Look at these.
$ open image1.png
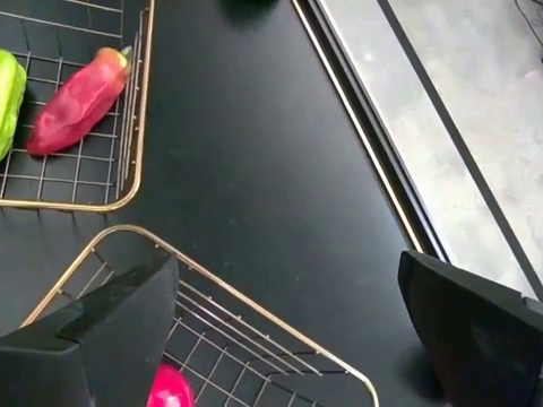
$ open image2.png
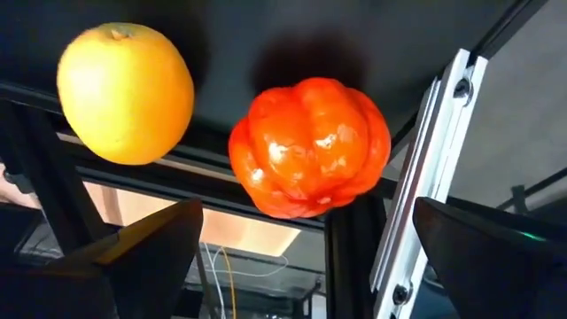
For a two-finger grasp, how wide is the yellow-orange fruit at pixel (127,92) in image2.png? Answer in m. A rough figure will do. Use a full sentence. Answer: The true width of the yellow-orange fruit at pixel (127,92) in image2.png is 0.06 m.
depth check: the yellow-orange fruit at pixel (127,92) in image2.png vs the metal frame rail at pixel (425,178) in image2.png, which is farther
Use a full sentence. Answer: When the yellow-orange fruit at pixel (127,92) in image2.png and the metal frame rail at pixel (425,178) in image2.png are compared by camera distance, the farther is the metal frame rail.
